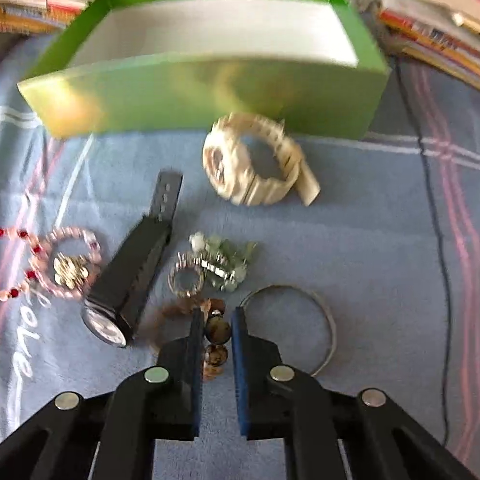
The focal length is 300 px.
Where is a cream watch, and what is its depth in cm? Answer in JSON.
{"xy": [227, 165], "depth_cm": 16.8}
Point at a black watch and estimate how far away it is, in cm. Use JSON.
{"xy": [115, 303], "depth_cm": 14.4}
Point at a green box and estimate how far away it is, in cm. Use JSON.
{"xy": [155, 71], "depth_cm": 16.8}
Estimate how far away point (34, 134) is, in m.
0.247
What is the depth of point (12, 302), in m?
0.182
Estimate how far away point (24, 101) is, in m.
0.274
